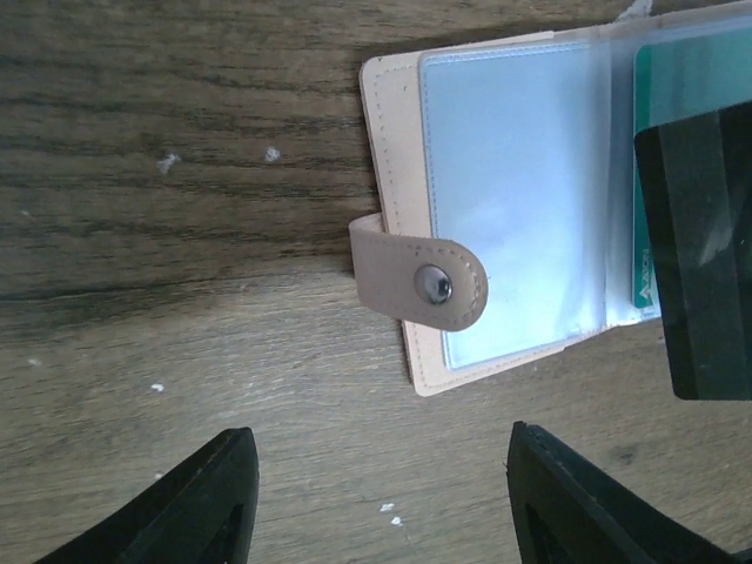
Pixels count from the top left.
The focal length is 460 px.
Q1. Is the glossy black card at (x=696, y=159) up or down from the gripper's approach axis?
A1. Move up.

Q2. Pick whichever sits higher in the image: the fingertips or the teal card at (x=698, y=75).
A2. The teal card at (x=698, y=75) is higher in the image.

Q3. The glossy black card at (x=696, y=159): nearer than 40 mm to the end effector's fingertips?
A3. No

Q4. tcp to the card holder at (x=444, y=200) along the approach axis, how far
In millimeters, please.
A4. 62 mm from the fingertips.

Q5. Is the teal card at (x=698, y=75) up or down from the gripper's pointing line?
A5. Move the gripper up.

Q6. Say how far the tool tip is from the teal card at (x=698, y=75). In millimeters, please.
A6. 150 mm away.

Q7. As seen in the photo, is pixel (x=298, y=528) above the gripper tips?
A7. No.

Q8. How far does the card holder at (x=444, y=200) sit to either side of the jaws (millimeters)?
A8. Looks like 18 mm to the right.

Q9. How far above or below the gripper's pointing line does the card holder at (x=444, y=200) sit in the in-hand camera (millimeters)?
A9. Just 37 mm up.

